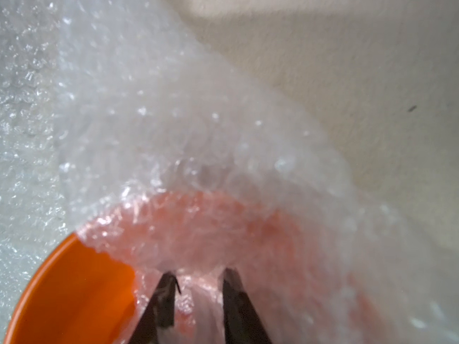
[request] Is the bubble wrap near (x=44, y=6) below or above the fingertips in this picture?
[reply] above
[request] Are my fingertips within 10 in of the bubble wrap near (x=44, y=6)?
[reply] yes
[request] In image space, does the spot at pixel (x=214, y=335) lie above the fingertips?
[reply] no
